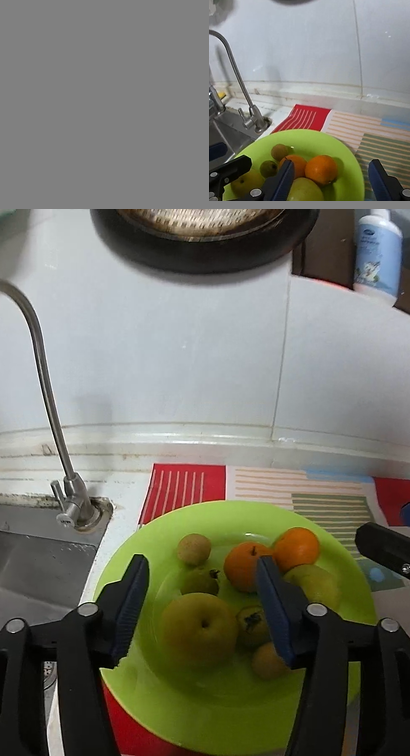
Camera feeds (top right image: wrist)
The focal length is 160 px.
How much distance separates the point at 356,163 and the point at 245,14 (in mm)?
406

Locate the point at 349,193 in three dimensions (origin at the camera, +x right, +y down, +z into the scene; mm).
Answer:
(44, 107, 151)

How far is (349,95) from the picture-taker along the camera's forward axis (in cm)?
28.7

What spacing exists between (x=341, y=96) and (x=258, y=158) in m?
0.190

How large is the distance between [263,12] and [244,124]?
252mm

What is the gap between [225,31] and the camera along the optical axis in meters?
0.412

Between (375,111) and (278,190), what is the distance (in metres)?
0.229

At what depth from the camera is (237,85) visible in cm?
52.3

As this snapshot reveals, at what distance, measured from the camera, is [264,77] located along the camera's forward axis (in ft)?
1.369

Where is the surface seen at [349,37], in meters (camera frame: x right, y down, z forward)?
(0.062, -0.105, 0.234)

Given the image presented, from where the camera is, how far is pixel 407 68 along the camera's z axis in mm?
203

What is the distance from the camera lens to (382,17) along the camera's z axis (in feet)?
0.611

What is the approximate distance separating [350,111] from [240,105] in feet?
1.220

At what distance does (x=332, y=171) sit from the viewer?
0.547 ft

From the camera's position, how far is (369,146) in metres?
0.221

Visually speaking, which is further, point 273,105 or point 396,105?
point 273,105

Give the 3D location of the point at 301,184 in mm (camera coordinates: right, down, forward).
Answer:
(-11, 86, 144)

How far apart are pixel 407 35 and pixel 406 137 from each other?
0.159 meters

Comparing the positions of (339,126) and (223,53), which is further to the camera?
(223,53)

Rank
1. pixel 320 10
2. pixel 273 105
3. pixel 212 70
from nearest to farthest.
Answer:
pixel 320 10 → pixel 273 105 → pixel 212 70

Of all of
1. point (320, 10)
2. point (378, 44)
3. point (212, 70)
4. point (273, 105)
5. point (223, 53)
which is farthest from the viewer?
point (212, 70)

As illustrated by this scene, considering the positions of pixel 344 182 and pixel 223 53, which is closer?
pixel 344 182

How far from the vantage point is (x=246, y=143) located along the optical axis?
1.104 feet
